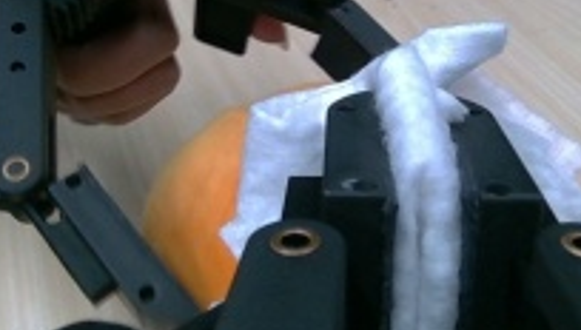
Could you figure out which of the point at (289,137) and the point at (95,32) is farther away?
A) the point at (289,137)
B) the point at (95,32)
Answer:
B
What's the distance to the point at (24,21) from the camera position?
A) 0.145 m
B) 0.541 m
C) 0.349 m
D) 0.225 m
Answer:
A
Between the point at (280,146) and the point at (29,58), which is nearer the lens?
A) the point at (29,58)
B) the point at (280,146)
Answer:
B
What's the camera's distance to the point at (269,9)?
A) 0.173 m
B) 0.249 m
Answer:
A
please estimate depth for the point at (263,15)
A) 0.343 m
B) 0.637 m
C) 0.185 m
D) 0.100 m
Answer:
C
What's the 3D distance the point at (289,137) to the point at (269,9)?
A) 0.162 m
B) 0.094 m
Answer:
B
